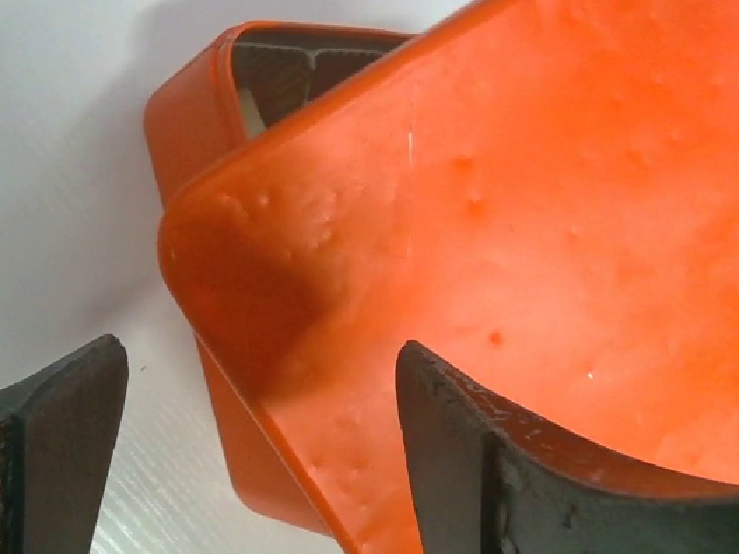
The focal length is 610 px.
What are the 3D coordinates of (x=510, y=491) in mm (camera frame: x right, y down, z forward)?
(17, 27, 79)

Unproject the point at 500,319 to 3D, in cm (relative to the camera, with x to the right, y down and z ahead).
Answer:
(3.5, 1.2, 17.0)

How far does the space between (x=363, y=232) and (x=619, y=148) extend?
75mm

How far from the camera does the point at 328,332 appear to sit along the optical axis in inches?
6.10

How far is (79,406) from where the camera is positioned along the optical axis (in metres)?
0.109

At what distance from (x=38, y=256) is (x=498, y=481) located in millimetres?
169

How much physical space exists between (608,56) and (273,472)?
16.2cm

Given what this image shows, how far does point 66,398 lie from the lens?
10.2 cm

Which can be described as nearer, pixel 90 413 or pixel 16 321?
pixel 90 413

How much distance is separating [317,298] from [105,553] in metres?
0.123

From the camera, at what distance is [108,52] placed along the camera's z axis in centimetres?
21.5

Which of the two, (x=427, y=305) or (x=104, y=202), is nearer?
(x=427, y=305)

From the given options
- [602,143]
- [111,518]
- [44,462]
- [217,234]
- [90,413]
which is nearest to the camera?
[44,462]

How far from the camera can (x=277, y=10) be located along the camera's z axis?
277 mm

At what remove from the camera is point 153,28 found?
22.9cm

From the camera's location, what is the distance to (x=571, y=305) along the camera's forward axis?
0.580ft

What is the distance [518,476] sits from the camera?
0.076m

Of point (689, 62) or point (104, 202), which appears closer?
point (689, 62)

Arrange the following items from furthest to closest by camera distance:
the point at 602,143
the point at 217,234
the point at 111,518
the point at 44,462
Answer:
the point at 111,518, the point at 602,143, the point at 217,234, the point at 44,462

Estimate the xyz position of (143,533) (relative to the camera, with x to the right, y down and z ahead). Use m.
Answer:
(-0.080, 0.091, 0.203)

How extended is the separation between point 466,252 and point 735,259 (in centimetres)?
8.6

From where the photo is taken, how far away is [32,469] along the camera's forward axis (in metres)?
0.088

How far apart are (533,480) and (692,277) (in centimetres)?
13.9
